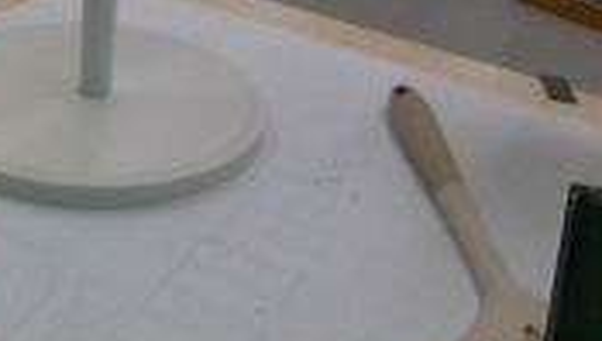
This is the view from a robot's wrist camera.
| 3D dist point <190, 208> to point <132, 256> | 49 mm |
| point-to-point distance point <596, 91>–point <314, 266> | 2215 mm |
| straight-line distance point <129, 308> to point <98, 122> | 137 mm |
